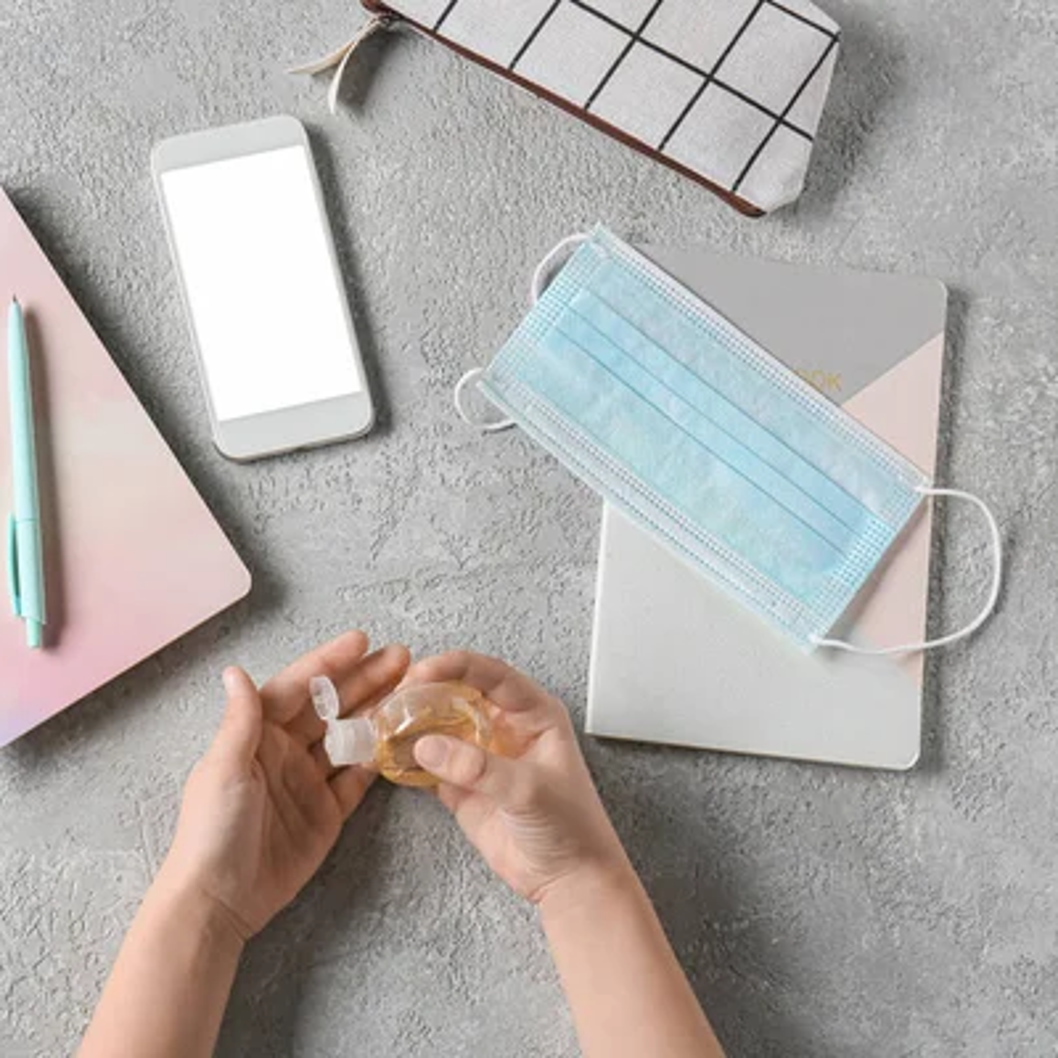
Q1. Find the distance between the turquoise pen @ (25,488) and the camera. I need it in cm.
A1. 99.2 centimetres

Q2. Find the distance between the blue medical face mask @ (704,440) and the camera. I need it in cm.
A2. 101.4 centimetres

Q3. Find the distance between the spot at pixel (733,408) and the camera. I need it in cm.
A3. 101.5 centimetres

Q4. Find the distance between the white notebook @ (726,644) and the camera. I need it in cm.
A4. 100.9 centimetres

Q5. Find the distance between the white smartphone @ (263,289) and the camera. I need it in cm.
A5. 101.5 centimetres

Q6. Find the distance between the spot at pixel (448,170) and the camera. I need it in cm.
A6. 103.2 centimetres

